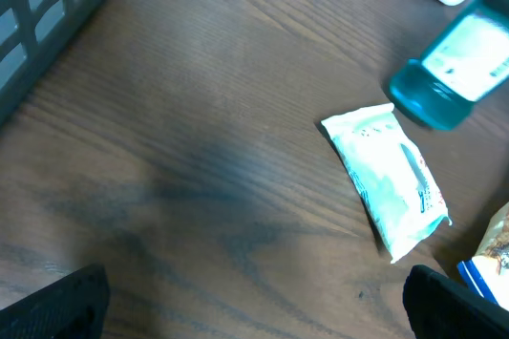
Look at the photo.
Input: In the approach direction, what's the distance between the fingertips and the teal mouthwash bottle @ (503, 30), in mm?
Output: Still 187mm.
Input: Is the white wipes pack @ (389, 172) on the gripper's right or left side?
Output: From what I can see, right.
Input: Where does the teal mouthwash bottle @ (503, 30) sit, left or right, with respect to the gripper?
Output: That's right.
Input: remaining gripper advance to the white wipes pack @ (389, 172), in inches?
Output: About 5.9in, forward only.
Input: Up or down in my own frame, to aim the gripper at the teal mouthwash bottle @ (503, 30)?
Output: The gripper should go up.
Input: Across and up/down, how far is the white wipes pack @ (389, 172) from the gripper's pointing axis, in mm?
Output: Go 107mm right and 35mm down.
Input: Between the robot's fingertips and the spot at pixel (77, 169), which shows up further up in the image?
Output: The spot at pixel (77, 169) is further up in the image.
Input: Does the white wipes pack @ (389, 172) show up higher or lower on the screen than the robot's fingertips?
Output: In the picture, the white wipes pack @ (389, 172) appears higher than the robot's fingertips.
